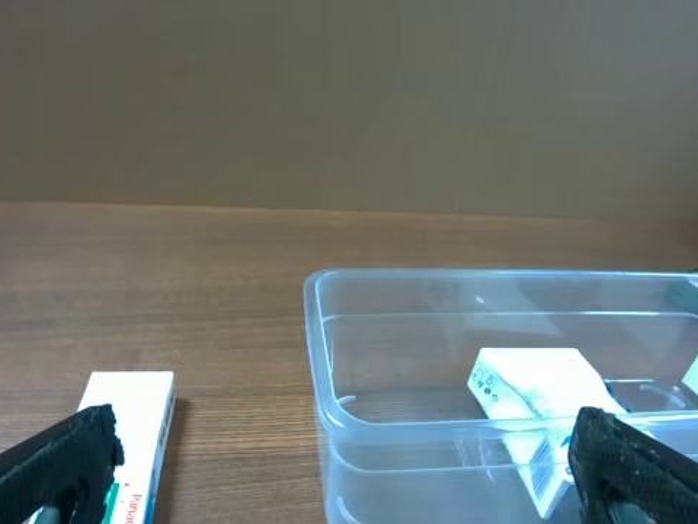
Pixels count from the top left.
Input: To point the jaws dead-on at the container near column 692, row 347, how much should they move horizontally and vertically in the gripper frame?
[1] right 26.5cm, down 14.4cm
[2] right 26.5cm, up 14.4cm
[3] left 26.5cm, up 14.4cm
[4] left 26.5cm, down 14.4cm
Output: 1
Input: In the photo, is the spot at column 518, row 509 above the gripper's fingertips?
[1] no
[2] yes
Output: 1
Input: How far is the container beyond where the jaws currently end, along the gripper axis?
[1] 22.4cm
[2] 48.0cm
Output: 1
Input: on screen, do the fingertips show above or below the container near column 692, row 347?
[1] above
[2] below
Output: 2
